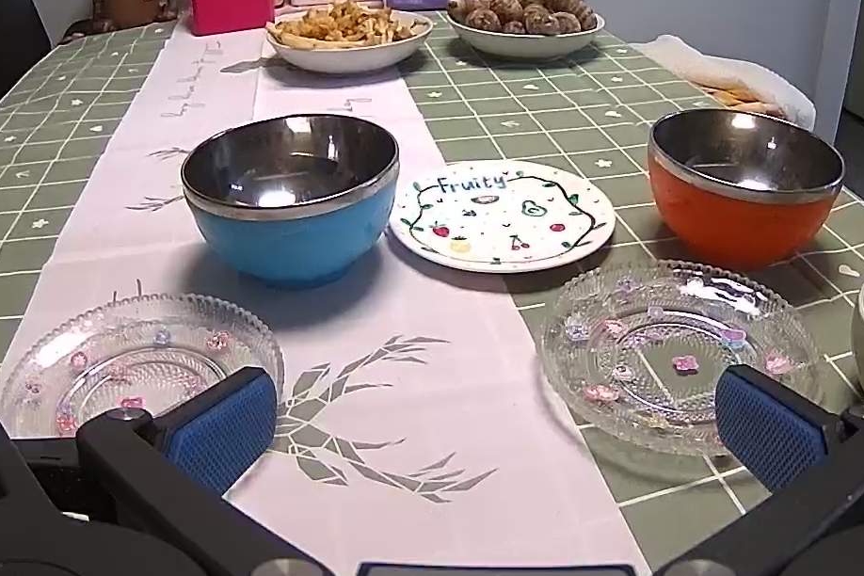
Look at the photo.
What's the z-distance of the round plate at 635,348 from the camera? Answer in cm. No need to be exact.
Roughly 35 cm from the viewpoint.

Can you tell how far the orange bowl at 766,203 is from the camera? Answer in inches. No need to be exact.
14 in from the camera.

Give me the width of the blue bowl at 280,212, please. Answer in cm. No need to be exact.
11 cm, roughly.

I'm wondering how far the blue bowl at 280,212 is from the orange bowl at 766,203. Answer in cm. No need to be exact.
Somewhere around 26 cm.

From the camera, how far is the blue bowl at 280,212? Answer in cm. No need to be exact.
It's roughly 34 cm from the lens.

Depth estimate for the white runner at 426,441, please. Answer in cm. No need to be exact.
Approximately 30 cm.

